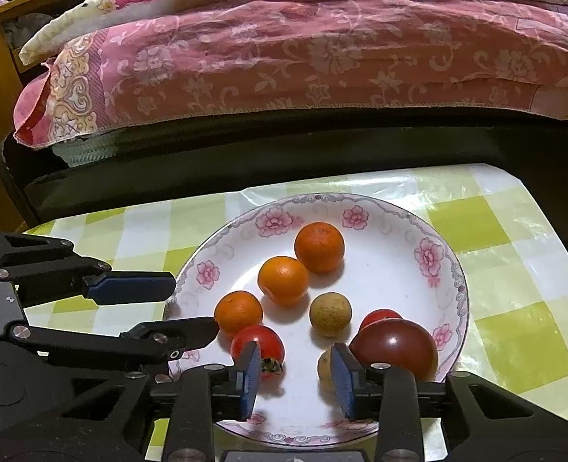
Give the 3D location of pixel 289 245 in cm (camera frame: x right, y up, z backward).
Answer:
(0.4, -1.0, -27.0)

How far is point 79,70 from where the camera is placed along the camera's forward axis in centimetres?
31.4

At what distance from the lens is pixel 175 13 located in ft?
1.001

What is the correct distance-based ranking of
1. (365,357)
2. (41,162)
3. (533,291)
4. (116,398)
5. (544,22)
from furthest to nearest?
(41,162), (544,22), (533,291), (365,357), (116,398)

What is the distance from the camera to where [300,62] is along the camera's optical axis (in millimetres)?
284

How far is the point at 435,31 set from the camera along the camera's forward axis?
0.830 ft

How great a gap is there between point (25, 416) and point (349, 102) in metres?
0.308

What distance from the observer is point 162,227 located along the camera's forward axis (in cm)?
32.6

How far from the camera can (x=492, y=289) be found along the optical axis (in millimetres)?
214

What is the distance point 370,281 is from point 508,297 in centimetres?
9.7

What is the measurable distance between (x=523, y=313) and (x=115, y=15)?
0.459 metres

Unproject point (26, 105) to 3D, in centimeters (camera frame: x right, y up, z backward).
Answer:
(-29.9, 15.3, -32.9)

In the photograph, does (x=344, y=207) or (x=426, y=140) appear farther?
(x=426, y=140)

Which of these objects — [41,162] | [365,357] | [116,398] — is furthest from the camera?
[41,162]

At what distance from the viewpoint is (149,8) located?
30.7cm

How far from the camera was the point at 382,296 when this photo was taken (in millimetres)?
224

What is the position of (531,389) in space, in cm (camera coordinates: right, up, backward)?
(14.1, -8.7, -15.8)

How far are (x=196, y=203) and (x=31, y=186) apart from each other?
0.234 meters

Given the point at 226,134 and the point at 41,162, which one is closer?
the point at 226,134

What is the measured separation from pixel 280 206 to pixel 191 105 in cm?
13.3

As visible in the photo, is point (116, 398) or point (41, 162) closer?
point (116, 398)

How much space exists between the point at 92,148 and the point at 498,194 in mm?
411

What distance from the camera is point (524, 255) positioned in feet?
0.741
